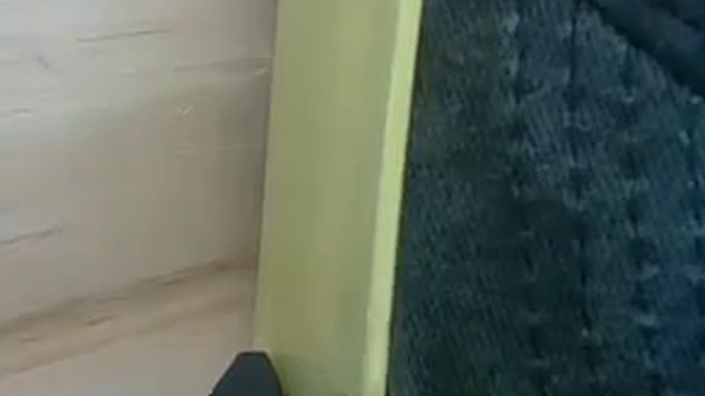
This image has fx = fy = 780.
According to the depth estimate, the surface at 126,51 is 130 millimetres from the camera.
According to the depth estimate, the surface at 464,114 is 151 millimetres from the camera.
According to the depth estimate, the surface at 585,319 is 154 millimetres from the camera.
